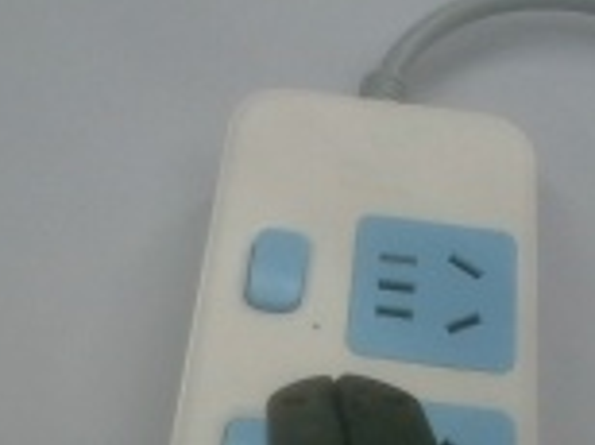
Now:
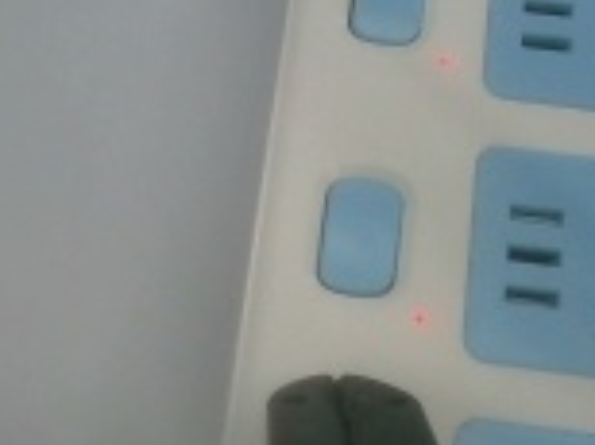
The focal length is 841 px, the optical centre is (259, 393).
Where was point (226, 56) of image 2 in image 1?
[158, 298]
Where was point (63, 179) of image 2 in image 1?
[23, 397]
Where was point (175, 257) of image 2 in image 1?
out of view
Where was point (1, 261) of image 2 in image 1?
out of view
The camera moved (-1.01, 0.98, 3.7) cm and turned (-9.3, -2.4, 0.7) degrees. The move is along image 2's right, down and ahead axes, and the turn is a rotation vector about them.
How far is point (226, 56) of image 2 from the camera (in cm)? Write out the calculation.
In image 1: (158, 298)
Lens distortion: small
Corrected for the turn = (158, 298) rotated by (9.3, 2.4, -0.7) degrees = (189, 158)
Parallax in y = 158 − 56 = 102 px
Pixels from centre = 158 − 393 = -235 px
Depth = (focal length × move down − pixels from centre × move ahead) ÷ parallax = (841 × 0.98 − (-235) × 3.7) ÷ 102 = (824.18 − (-869.5)) ÷ 102 = 1693.68 ÷ 102 = 16.6 cm
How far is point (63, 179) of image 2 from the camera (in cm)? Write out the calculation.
In image 1: (23, 397)
Lens distortion: small
Corrected for the turn = (23, 397) rotated by (9.3, 2.4, -0.7) degrees = (57, 263)
Parallax in y = 263 − 179 = 84 px
Pixels from centre = 263 − 393 = -130 px
Depth = (focal length × move down − pixels from centre × move ahead) ÷ parallax = (841 × 0.98 − (-130) × 3.7) ÷ 84 = (824.18 − (-481)) ÷ 84 = 1305.18 ÷ 84 = 15.5 cm
